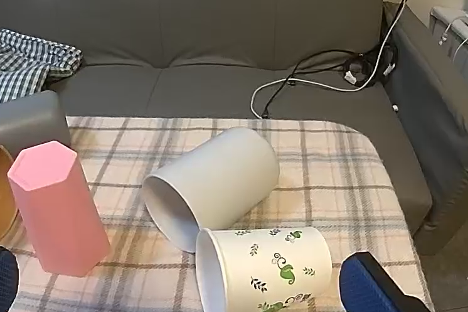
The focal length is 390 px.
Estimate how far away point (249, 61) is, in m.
0.968
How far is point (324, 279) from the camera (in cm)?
23.5
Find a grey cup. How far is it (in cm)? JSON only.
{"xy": [18, 120], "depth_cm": 36.8}
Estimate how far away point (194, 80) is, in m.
0.934
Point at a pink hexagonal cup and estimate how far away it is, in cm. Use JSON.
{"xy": [59, 214], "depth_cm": 25.3}
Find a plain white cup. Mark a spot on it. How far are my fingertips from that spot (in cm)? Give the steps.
Where the fingertips would meet: at (184, 245), depth ≈ 12.9 cm
Plain white cup: at (212, 186), depth ≈ 28.1 cm
Ahead = object depth − fingertip depth = 28.1 − 12.9 = 15.2 cm
Right of the fingertips ≈ 2.2 cm
Down from the fingertips ≈ -0.2 cm
Total distance = √(ahead² + right² + down²) = √(15.2² + 2.2² + (-0.2)²) = 15.4 cm
